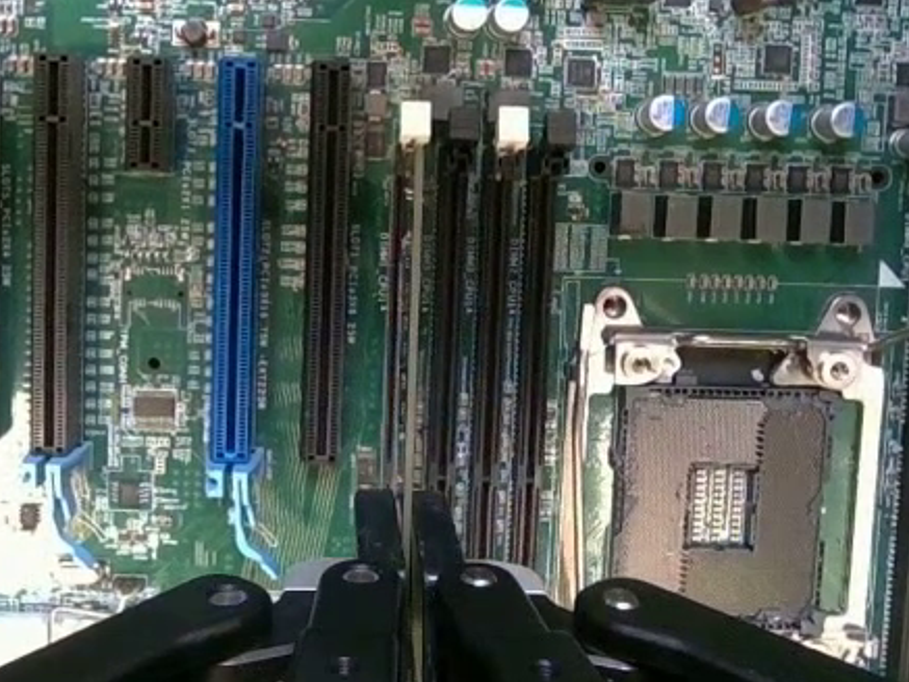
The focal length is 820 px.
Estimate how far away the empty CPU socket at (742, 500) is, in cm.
19.8
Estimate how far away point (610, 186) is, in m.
0.190
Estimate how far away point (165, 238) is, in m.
0.191
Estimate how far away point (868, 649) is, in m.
0.196
